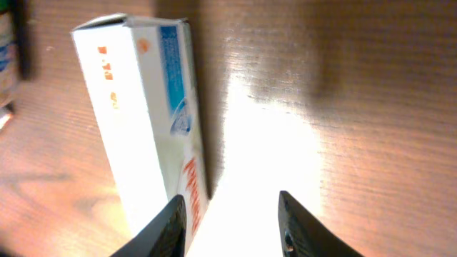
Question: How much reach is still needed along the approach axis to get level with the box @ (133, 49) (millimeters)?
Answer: 9

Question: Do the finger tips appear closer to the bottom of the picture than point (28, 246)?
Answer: no

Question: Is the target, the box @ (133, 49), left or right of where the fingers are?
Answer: left

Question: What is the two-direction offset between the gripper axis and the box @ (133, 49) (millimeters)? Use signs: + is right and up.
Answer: -31, 63

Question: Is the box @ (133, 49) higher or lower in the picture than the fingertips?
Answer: higher

